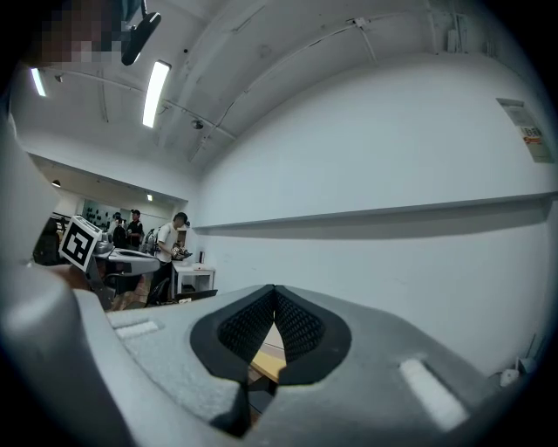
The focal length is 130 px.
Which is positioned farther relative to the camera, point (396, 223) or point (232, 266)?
point (232, 266)

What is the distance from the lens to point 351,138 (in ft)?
2.56

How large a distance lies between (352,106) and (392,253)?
115.3 cm

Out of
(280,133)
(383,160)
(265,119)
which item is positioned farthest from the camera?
(265,119)

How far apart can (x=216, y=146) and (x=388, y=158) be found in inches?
111.19

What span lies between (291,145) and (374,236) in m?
1.05

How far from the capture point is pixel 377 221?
0.75m

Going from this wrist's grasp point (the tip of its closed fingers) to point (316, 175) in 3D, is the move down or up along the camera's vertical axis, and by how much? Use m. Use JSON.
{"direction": "up", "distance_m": 0.393}

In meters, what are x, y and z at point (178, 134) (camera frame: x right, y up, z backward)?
(-2.103, 1.828, -2.074)

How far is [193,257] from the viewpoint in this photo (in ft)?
9.24

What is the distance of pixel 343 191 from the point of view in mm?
775

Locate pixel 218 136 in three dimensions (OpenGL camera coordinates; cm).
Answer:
(-111.2, 158.0, -207.4)

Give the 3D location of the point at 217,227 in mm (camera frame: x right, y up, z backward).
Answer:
(-1060, -95, -2174)

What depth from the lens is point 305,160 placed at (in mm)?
1016

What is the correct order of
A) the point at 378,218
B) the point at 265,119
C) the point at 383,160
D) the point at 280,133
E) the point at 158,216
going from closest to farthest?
1. the point at 383,160
2. the point at 378,218
3. the point at 280,133
4. the point at 265,119
5. the point at 158,216

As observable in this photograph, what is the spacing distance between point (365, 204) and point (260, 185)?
999 mm

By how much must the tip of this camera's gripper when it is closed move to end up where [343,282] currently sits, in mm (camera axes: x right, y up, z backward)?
(462, -367, -710)

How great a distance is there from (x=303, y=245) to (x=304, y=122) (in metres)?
1.17

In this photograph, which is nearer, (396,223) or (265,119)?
(396,223)

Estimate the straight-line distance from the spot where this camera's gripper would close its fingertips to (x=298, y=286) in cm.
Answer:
105.9

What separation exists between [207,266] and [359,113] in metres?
2.75

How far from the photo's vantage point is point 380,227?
28.94 inches

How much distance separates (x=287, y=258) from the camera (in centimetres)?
116.4

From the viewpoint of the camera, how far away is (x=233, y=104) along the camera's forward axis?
1351 mm

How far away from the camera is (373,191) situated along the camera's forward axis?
2.149ft

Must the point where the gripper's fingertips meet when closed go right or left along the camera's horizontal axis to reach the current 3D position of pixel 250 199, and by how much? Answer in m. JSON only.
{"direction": "left", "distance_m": 0.295}

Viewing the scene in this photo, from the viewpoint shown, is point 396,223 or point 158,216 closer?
point 396,223
